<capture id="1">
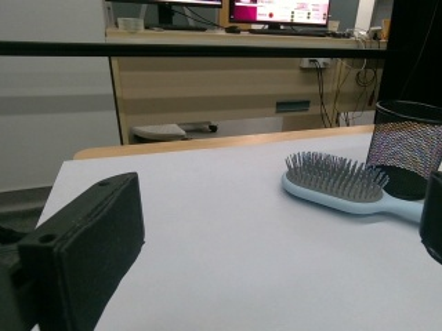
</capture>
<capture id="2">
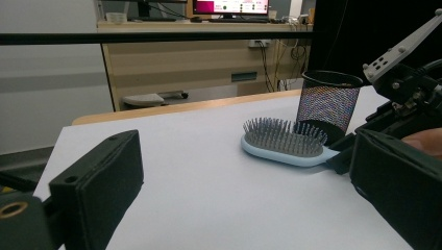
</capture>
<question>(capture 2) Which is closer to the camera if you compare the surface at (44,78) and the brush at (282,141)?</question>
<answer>The brush at (282,141).</answer>
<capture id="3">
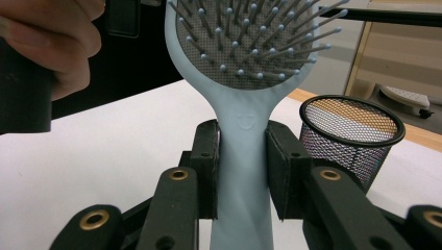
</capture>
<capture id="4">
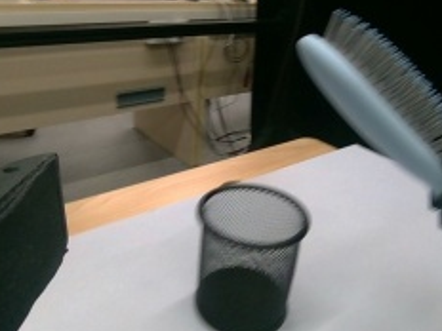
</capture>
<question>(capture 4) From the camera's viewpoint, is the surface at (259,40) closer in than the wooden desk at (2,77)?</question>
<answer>No.</answer>
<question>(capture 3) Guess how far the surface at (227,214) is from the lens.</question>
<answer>9.0 cm.</answer>
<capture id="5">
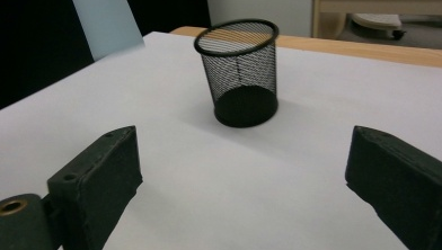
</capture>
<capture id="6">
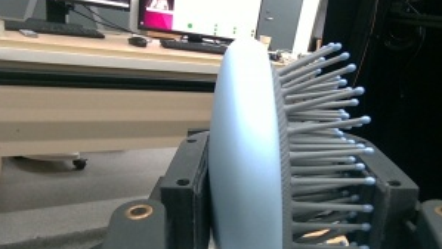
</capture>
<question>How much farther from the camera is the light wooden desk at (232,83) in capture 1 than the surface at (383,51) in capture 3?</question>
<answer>32.6 cm.</answer>
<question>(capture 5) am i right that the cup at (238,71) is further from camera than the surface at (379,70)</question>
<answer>No.</answer>
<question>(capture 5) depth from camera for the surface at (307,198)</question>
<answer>20.9 cm.</answer>
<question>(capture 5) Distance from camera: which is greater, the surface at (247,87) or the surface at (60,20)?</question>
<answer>The surface at (60,20).</answer>
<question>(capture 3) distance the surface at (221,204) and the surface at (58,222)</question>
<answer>23.0 cm.</answer>
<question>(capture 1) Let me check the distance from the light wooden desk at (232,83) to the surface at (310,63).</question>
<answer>42.9 cm.</answer>
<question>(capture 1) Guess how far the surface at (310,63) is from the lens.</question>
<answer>153.8 cm.</answer>
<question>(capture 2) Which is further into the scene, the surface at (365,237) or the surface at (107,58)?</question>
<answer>The surface at (107,58).</answer>
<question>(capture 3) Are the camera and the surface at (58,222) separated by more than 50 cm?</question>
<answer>No.</answer>
